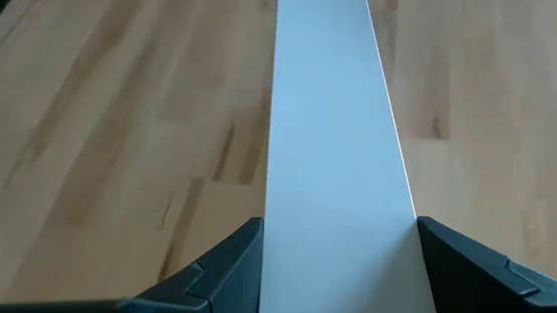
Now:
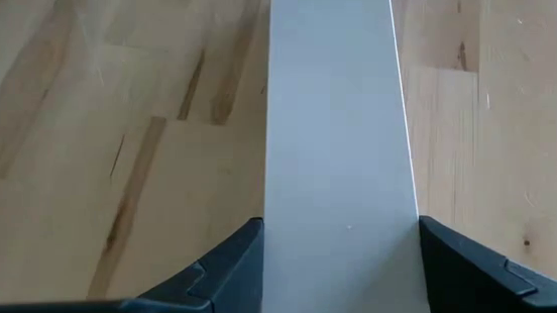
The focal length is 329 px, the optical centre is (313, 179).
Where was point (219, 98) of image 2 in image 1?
[245, 163]
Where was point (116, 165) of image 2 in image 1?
[165, 216]
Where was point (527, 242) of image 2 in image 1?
hidden
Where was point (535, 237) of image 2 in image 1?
hidden
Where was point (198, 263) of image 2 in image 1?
on the gripper
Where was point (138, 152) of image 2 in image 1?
[182, 207]
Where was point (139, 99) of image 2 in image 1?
[183, 164]
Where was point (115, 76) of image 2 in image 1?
[165, 146]
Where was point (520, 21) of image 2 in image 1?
[482, 100]
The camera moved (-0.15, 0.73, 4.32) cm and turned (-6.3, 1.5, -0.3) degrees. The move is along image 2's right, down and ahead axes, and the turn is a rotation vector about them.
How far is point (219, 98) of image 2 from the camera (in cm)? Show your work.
In image 1: (245, 163)
Lens distortion: small
Without the rotation = (245, 163) rotated by (6.3, -1.5, 0.3) degrees = (235, 126)
Disparity in y = 126 - 98 = 28 px
Pixels from centre = 126 - 179 = -53 px
Depth = (focal length * move down - pixels from centre * move ahead) / disparity = (329 * 0.73 - (-53) * 4.32) / 28 = (240.17 - (-228.96)) / 28 = 469.13 / 28 = 16.8 cm
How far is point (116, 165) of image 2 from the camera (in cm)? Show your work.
In image 1: (165, 216)
Lens distortion: small
Without the rotation = (165, 216) rotated by (6.3, -1.5, 0.3) degrees = (155, 179)
Disparity in x = 155 - 116 = 39 px
Pixels from centre = 155 - 313 = -158 px
Depth = (focal length * move right - pixels from centre * move ahead) / disparity = (329 * (-0.15) - (-158) * 4.32) / 39 = (-49.35 - (-682.56)) / 39 = 633.21 / 39 = 16.2 cm
